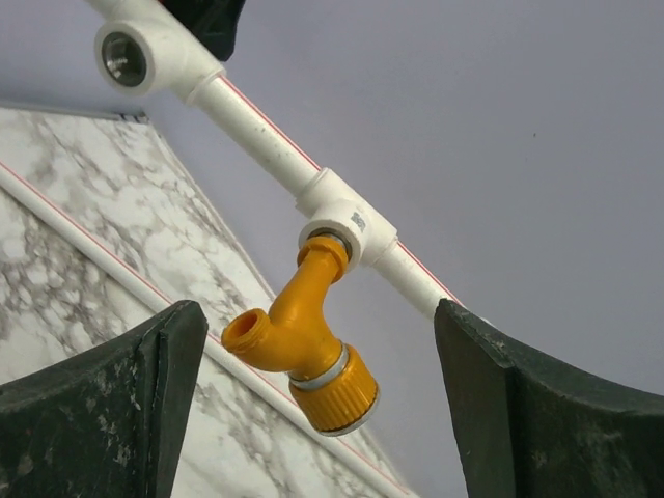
Operator: Estimate how far from the lens the point at <637, 261> is.
[1] 90.1 centimeters
[2] 53.8 centimeters
Robot: [2]
Operator: Find the depth of the point at <125, 251>.
[1] 65.0 centimeters
[2] 118.0 centimeters
Robot: [1]
Operator: Tell me the distance between the camera and the point at <451, 254>.
[1] 111.9 centimeters
[2] 65.5 centimeters
[3] 326.6 centimeters
[4] 191.2 centimeters
Robot: [2]
Operator: Distance from camera: which is greater, the point at <202, 233> or the point at <646, 52>?
[1] the point at <202, 233>
[2] the point at <646, 52>
Robot: [1]
Operator: Depth of the point at <72, 199> from the viewer?
[1] 64.4 centimeters
[2] 35.2 centimeters
[3] 117.6 centimeters
Robot: [1]
Operator: Let me know the depth of the point at <170, 208>.
[1] 355.3 centimeters
[2] 166.5 centimeters
[3] 36.6 centimeters
[4] 78.1 centimeters
Robot: [4]
Operator: Estimate the distance that separates the point at <646, 52> and the point at <170, 208>.
[1] 272.3 centimeters
[2] 70.8 centimeters
[3] 138.9 centimeters
Robot: [2]
Operator: How much is the distance from the point at <125, 251> to the point at <451, 254>?
[1] 24.1 centimeters
[2] 47.4 centimeters
[3] 93.3 centimeters
Robot: [2]
